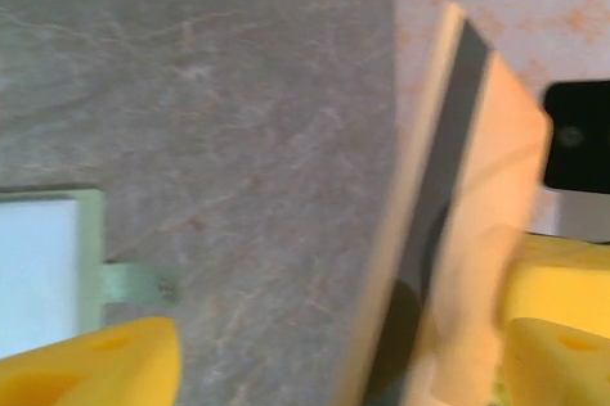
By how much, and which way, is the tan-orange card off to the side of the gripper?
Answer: right 2.2 cm
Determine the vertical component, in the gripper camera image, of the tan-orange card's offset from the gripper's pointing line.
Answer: up 2.9 cm
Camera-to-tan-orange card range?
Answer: 9.0 cm
